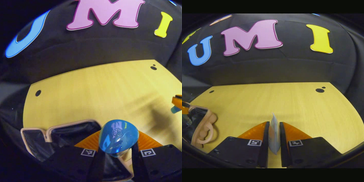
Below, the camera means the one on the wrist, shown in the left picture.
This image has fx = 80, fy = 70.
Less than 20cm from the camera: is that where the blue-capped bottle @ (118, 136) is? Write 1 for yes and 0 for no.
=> 1
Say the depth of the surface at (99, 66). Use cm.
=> Around 51.4cm.
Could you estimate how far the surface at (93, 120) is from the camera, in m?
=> Around 0.298m.
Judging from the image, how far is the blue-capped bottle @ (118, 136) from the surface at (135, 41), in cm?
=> Around 52.8cm.
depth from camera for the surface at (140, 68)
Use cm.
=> Around 47.0cm.
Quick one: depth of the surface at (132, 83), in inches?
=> Around 15.6in.
